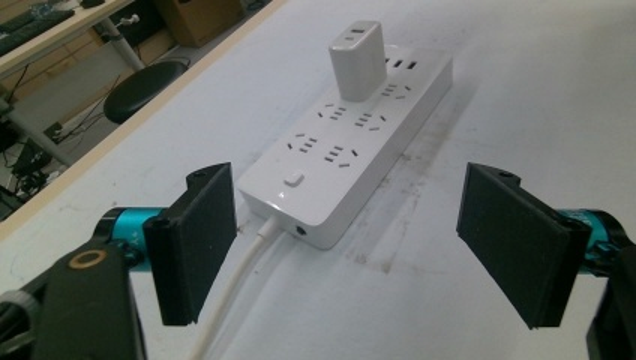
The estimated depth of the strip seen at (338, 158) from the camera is 24 centimetres.
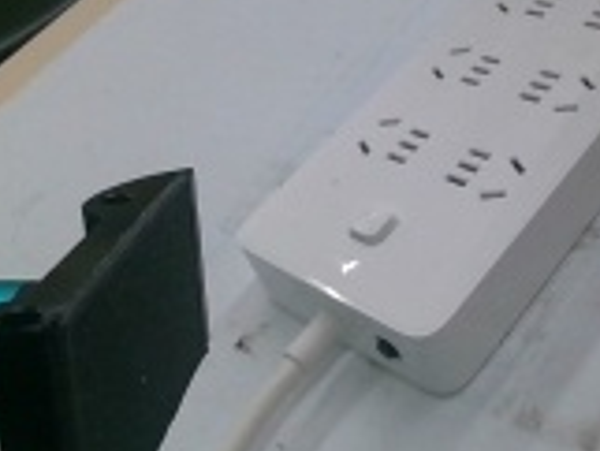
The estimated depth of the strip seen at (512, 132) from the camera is 26 centimetres.
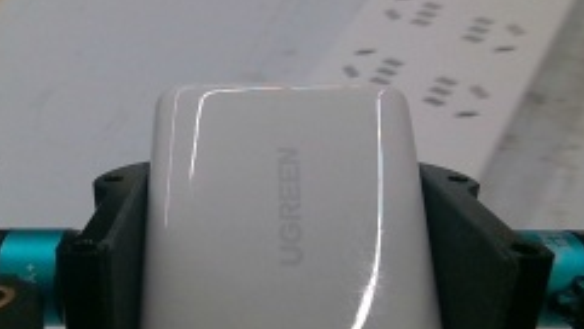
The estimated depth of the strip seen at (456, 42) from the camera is 26 centimetres.
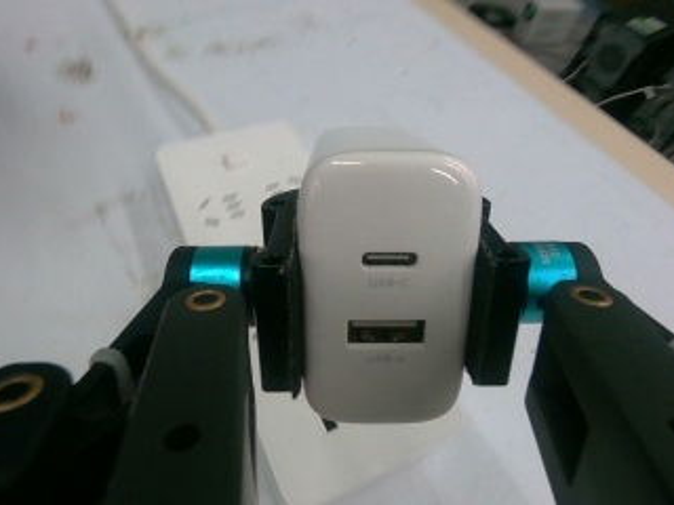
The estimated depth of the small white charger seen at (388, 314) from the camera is 9 centimetres.
